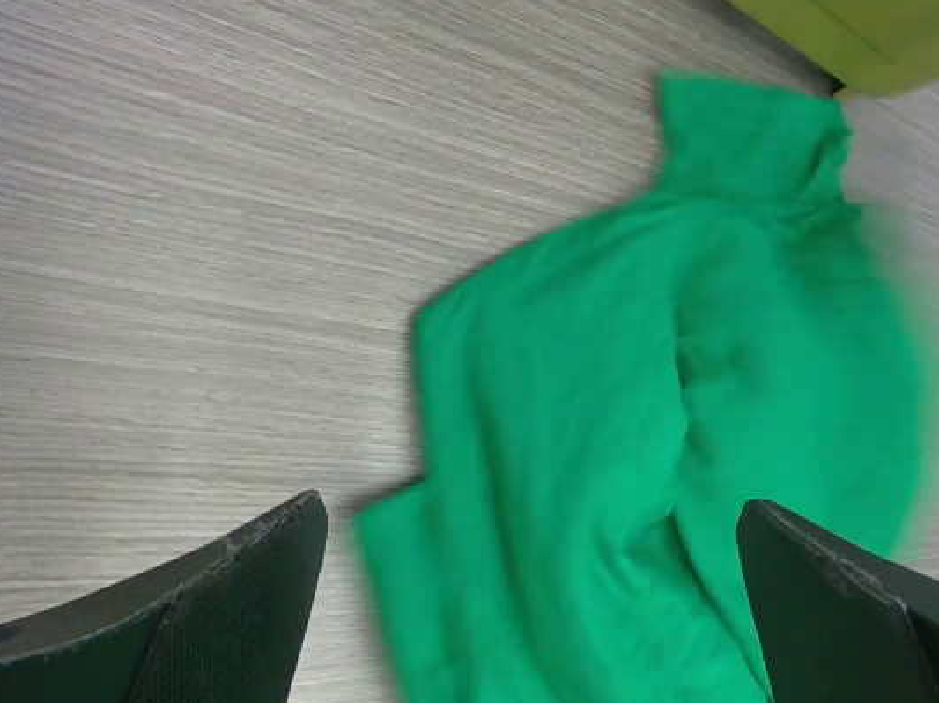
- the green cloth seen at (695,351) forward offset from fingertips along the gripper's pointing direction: 19.0 centimetres.
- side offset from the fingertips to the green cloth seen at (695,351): Right by 8.3 centimetres.
